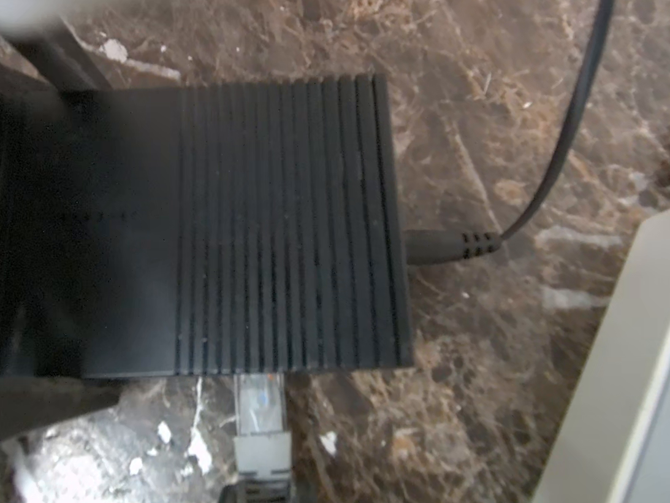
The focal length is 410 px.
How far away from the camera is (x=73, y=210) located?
0.09 m

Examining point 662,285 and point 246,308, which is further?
point 662,285

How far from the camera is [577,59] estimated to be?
0.15 metres

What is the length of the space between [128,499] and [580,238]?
0.461 ft

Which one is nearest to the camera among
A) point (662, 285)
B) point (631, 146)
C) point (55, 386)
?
point (55, 386)

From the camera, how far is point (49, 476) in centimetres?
9.5

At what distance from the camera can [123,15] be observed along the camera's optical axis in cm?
13.1

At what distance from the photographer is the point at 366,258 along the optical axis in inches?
3.62

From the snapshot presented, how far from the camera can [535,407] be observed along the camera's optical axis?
0.383 ft

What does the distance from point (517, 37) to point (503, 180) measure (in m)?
0.05

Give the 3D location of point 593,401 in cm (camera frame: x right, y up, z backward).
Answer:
(6.1, -3.4, -11.1)

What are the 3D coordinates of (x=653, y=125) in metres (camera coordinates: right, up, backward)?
(0.094, 0.035, -0.144)

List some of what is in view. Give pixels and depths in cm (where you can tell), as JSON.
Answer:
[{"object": "switch", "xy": [254, 225], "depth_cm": 9.1}, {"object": "black power lead", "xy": [451, 246]}, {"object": "plug", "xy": [258, 409], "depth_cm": 9.2}]

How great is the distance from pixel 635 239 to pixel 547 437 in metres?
0.06

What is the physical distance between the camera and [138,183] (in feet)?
0.29

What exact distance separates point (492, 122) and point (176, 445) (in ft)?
0.42

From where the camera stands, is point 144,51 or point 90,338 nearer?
point 90,338

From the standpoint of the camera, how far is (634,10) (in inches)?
6.06
